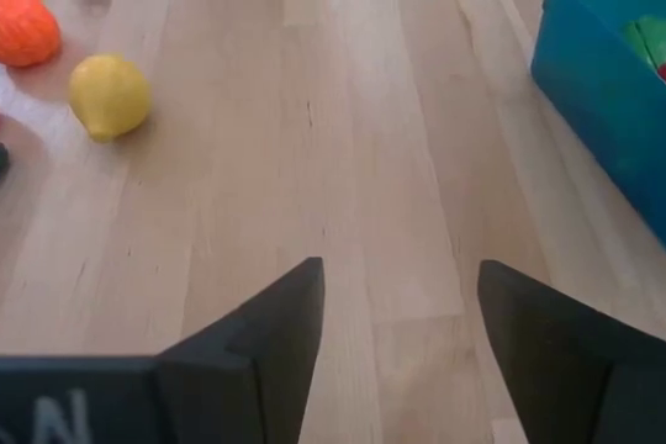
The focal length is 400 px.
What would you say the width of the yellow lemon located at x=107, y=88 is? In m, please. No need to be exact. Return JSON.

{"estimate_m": 0.04}

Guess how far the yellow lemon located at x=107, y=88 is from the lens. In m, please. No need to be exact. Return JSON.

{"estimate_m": 0.23}

